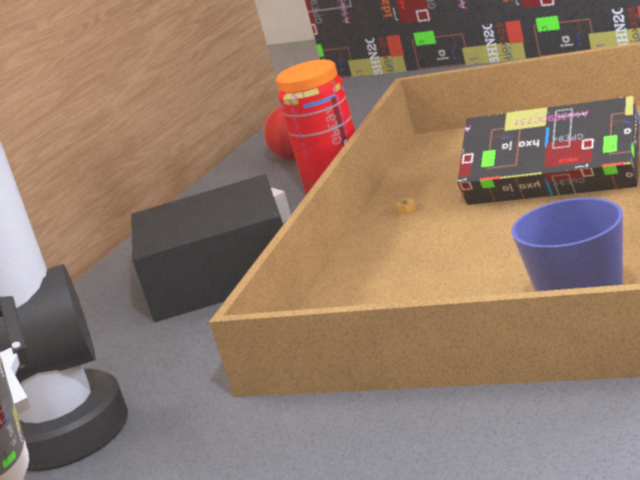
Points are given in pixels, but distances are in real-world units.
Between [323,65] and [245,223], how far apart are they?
25.5 centimetres

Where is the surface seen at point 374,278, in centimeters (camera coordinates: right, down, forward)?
(5.3, 3.7, 124.5)

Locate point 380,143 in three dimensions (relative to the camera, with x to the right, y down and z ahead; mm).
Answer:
(70, -111, 1482)

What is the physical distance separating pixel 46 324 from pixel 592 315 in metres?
0.434

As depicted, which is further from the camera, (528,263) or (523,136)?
(523,136)

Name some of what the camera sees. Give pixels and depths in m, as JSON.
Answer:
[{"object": "box", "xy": [550, 151], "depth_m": 1.305}, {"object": "jar", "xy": [314, 116], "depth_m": 1.422}]

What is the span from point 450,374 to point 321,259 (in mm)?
297

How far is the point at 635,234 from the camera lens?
3.896 feet

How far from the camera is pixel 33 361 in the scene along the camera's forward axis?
1.049 m

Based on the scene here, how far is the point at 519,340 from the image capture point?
991 mm

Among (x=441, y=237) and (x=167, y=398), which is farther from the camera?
(x=441, y=237)

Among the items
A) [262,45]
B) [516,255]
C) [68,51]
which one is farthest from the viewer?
[262,45]

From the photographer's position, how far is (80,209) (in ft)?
5.200

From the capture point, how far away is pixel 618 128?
129.1cm

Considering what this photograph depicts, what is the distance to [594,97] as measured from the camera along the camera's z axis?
1503 mm

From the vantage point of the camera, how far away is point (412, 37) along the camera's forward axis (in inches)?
73.88

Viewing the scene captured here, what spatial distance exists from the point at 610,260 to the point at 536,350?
0.326 feet

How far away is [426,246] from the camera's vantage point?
4.207 ft
